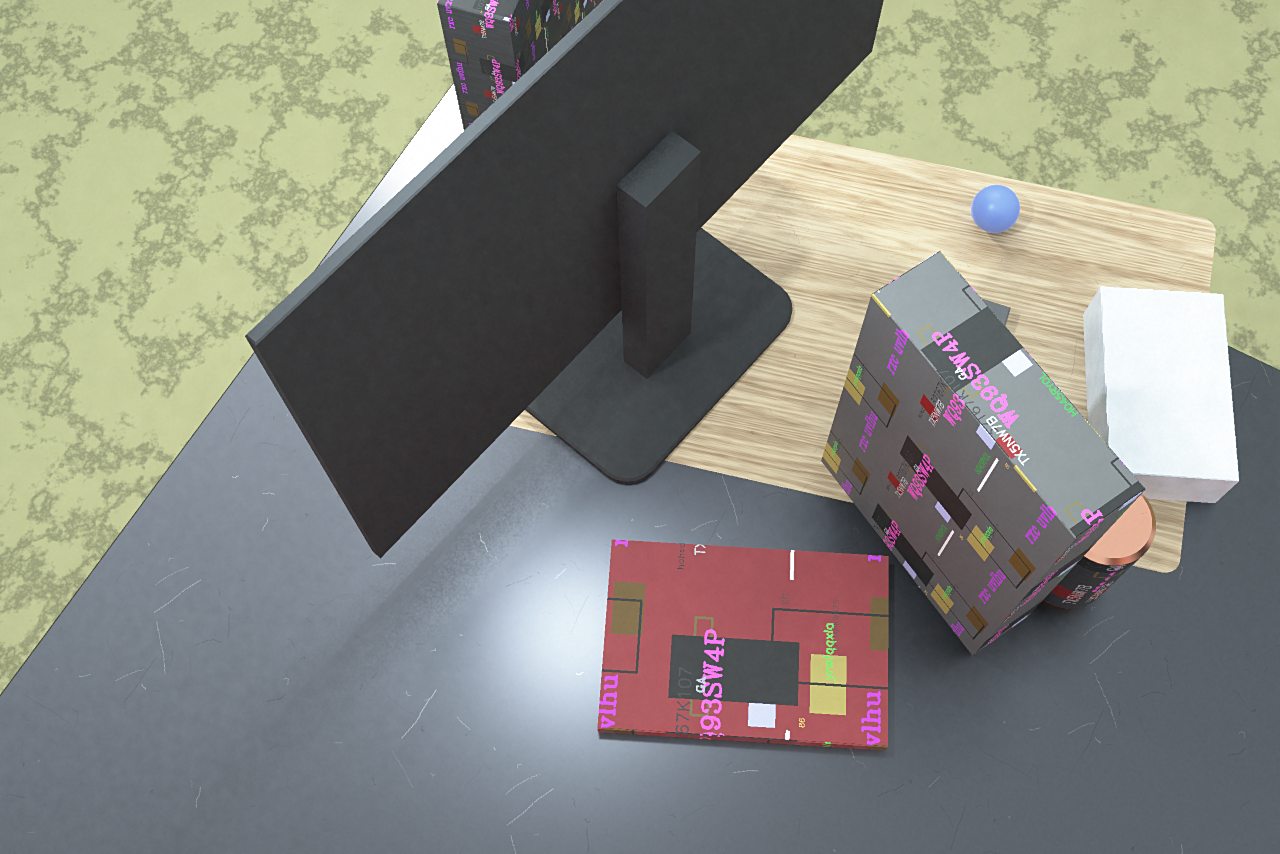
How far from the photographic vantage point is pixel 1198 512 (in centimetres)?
114.9

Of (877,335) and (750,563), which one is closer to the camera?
(877,335)

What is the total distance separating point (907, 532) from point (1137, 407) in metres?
0.212

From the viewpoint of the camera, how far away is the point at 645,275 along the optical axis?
3.347ft

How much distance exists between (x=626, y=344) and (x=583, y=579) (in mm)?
188

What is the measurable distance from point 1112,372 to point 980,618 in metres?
0.236

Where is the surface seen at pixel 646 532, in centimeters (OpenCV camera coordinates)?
(0.5, 8.3, 114.6)

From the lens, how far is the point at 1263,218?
80.42 inches

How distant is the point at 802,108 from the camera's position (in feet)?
3.764

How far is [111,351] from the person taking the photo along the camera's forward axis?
197.8 centimetres

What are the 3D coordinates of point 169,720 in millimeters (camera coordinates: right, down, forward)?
(-352, 220, 1093)

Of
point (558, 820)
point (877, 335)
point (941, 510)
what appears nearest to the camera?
point (877, 335)

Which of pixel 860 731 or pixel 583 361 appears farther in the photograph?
pixel 583 361

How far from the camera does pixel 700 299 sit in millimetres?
1211

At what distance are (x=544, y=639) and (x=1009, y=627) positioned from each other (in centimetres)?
35.1

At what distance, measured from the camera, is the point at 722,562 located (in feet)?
3.677

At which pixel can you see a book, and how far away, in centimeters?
(746, 645), 109.6 centimeters

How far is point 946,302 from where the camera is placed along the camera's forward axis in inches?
35.23
